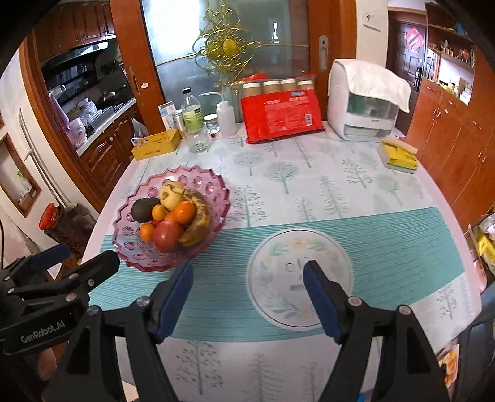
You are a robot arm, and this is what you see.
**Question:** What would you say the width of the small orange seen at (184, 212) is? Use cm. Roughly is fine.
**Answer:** Roughly 4 cm.

